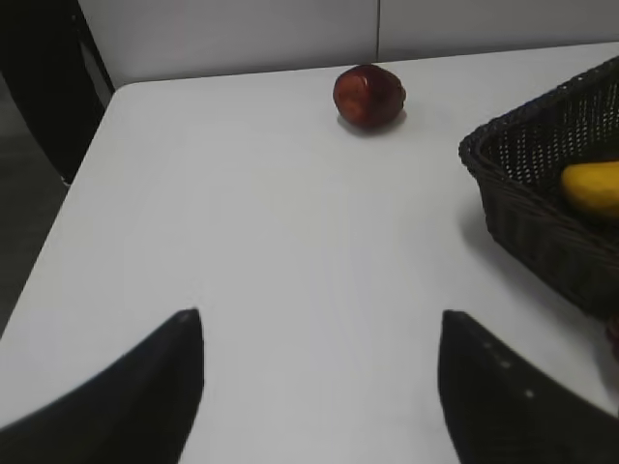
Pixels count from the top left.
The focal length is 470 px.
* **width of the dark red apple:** 8 centimetres
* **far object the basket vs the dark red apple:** the dark red apple
